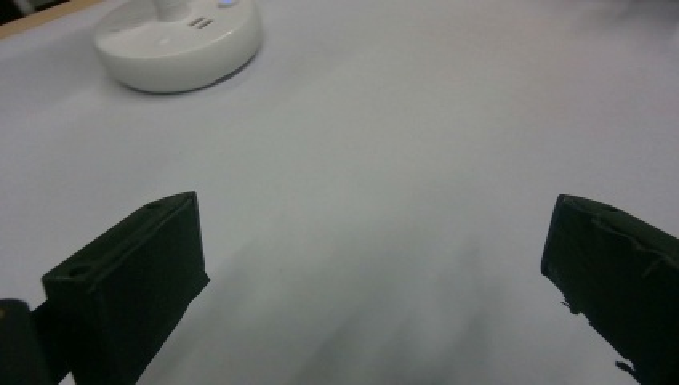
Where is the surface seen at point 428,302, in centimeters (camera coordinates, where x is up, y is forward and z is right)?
(-4.4, 13.8, 3.6)

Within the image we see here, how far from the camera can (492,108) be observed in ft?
0.70

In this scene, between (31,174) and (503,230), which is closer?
(503,230)

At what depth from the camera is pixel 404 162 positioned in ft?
0.61

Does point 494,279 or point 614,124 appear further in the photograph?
point 614,124

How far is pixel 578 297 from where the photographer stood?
3.06 inches

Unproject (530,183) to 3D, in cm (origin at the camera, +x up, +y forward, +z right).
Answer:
(0.4, 17.5, 9.8)

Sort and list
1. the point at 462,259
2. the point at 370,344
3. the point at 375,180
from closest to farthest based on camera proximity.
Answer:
the point at 370,344 < the point at 462,259 < the point at 375,180

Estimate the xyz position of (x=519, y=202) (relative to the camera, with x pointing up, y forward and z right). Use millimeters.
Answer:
(-5, 167, 88)

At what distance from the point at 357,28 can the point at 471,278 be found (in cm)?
22.6

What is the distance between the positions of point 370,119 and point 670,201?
0.506 ft

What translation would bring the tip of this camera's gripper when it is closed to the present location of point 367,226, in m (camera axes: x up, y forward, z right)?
(-0.010, 0.050, 0.003)

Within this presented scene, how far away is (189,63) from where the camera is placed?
225mm

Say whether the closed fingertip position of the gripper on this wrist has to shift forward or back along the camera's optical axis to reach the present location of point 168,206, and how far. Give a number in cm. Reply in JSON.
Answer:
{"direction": "back", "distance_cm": 3.3}

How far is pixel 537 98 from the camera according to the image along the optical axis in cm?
21.8

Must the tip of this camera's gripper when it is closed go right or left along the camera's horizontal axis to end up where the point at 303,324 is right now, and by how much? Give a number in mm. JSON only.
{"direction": "left", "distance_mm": 24}

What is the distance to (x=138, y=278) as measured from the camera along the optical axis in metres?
0.07

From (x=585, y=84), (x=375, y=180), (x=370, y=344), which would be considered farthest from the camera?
(x=585, y=84)

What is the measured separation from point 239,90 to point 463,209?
16.5 cm

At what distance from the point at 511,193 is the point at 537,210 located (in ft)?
0.05

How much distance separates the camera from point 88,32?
305mm

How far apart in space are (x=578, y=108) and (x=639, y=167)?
0.05m

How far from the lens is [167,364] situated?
0.13 m

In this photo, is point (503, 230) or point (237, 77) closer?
point (503, 230)

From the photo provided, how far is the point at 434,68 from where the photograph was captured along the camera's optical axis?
0.801ft

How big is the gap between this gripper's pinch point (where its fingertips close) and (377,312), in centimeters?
4.8
